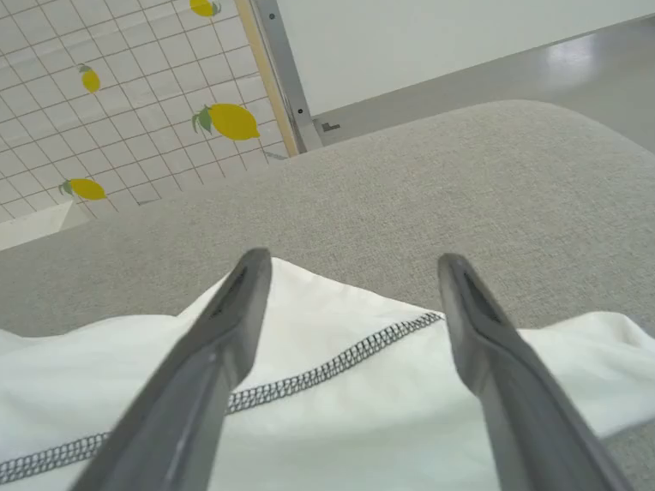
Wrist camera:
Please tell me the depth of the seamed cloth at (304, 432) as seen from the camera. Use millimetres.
185 mm
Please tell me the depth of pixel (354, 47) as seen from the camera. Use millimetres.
943 mm
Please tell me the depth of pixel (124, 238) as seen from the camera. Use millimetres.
348 mm
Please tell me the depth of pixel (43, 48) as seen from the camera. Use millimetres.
682 mm
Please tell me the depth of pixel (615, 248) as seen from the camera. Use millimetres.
245 mm
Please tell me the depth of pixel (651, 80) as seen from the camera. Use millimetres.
941 mm
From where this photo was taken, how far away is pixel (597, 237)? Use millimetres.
253 mm
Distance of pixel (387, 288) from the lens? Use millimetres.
242 mm
